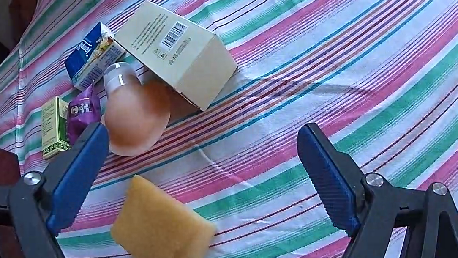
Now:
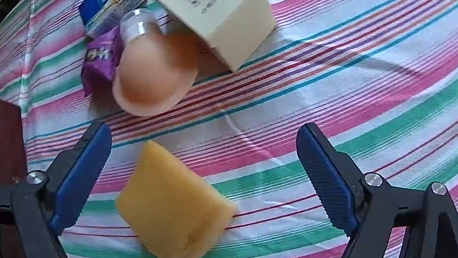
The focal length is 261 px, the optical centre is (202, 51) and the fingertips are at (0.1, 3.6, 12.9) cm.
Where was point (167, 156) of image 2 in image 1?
[153, 187]
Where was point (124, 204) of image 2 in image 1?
[118, 231]
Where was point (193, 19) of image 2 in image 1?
[162, 70]
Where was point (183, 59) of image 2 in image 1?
[158, 104]
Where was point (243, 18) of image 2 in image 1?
[204, 65]
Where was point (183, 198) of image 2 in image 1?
[171, 220]
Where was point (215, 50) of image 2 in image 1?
[183, 94]
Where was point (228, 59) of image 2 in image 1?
[196, 102]
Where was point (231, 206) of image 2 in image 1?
[212, 226]
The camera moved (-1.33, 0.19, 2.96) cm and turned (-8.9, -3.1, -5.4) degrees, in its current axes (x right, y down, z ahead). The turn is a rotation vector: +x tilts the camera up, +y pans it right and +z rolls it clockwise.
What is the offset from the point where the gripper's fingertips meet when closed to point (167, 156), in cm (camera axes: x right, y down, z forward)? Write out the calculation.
Match in image 1: (153, 187)
Lens distortion: too large to triangulate
Estimated depth ≈ 15.0 cm
Right of the camera ≈ -2.2 cm
Down from the camera ≈ 6.5 cm
Offset = (right, down, depth) - fingertips = (-2.2, 6.5, 15.0) - (0.1, 3.6, 12.9) = (-2.3, 2.9, 2.1) cm
Between the fingers? no
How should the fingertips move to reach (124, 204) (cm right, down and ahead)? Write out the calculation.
Match in image 1: (118, 231)
Lens distortion: too large to triangulate
Estimated depth ≈ 14.2 cm
Right of the camera ≈ -5.1 cm
Down from the camera ≈ 9.9 cm
Offset = (right, down, depth) - fingertips = (-5.1, 9.9, 14.2) - (0.1, 3.6, 12.9) = (-5.2, 6.3, 1.3) cm
Between the fingers? no
